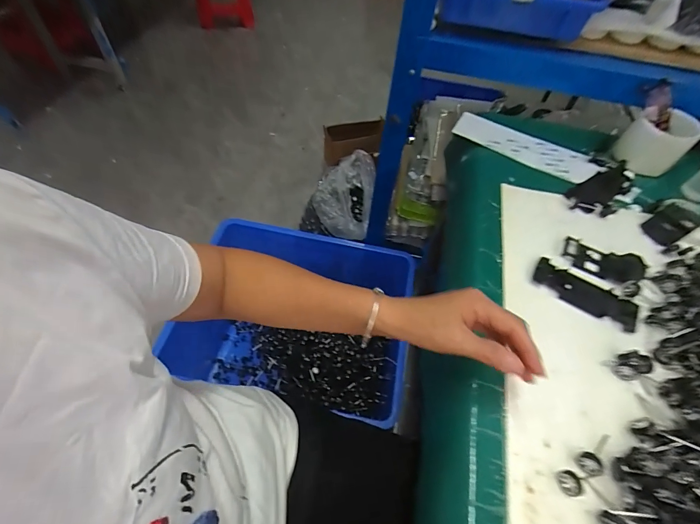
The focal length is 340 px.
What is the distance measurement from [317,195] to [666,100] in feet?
2.978

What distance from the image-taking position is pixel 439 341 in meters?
0.308

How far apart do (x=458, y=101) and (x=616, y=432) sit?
0.835 m

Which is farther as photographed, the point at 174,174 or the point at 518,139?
the point at 174,174

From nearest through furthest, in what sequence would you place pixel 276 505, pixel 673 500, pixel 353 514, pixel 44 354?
pixel 44 354, pixel 673 500, pixel 276 505, pixel 353 514

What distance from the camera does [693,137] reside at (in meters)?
0.520

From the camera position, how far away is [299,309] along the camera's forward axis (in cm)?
36.0

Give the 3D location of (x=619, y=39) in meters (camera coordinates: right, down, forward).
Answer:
(0.458, -0.379, 0.582)

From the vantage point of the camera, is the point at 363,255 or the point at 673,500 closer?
the point at 673,500

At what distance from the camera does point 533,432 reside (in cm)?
33.6

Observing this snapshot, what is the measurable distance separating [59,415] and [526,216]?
534mm

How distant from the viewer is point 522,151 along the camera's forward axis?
57.8 cm

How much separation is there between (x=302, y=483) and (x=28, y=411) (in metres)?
0.439

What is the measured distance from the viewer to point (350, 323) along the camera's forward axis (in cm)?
36.1

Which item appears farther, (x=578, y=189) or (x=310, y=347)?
(x=310, y=347)

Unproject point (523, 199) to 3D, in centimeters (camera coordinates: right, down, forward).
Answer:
(26.2, -9.4, 51.5)

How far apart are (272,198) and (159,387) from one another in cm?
138.9

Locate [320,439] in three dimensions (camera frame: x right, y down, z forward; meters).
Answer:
(-0.045, 0.273, 0.525)

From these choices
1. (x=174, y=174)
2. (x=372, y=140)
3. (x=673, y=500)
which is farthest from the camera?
(x=174, y=174)

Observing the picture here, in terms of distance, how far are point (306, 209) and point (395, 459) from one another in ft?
3.101

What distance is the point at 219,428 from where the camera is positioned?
36.3 cm

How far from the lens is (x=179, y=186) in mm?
1654

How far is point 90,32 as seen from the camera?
1923 millimetres
